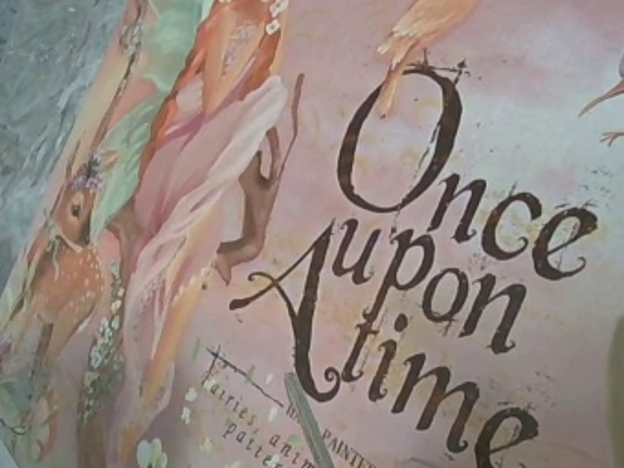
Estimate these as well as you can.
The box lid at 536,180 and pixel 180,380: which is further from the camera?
Pixel 180,380 is further.
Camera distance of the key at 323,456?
About 11.3 centimeters from the camera.
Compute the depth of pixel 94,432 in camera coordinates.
Roughly 16.8 centimeters from the viewpoint.
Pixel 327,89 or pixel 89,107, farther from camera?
Pixel 89,107 is further.
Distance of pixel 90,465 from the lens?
Roughly 16.5 centimeters.
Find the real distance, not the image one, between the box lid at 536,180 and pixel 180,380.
Around 8.6 centimeters.
